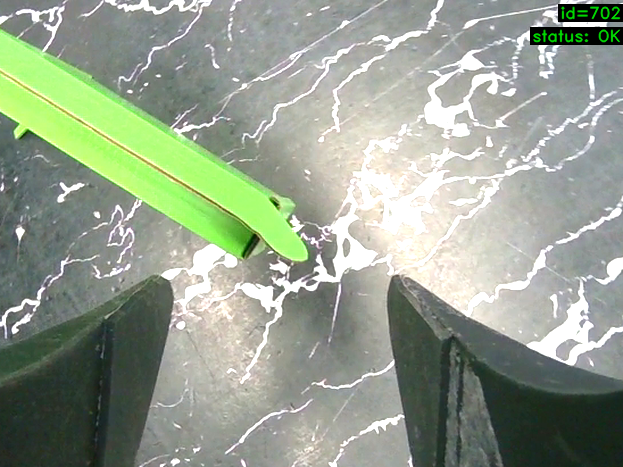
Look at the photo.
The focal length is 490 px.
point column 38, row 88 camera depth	0.150 m
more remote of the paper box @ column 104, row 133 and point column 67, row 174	point column 67, row 174
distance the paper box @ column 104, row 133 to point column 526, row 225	0.201 m
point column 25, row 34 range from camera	0.249 m
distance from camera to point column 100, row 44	0.249 m
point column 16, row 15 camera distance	0.249 m
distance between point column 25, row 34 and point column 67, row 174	0.076 m
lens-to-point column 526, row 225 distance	0.249 m
